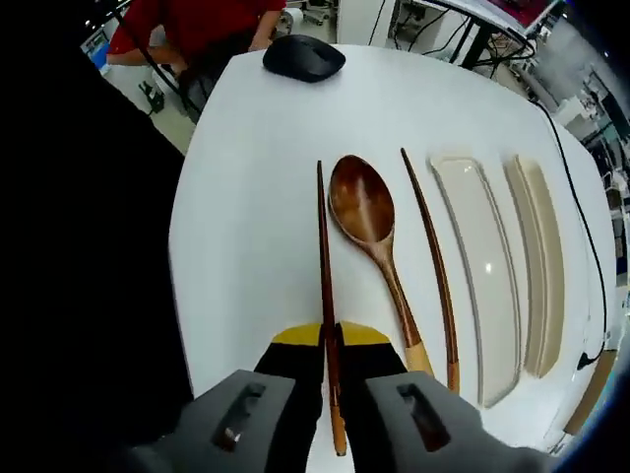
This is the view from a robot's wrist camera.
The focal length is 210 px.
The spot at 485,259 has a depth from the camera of 13 centimeters.
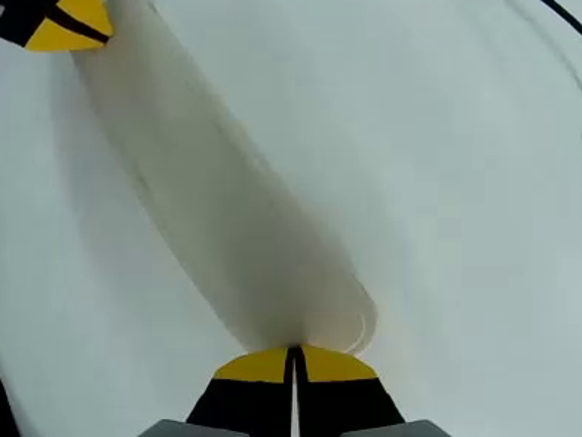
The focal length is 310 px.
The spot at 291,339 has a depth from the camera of 16 centimeters.
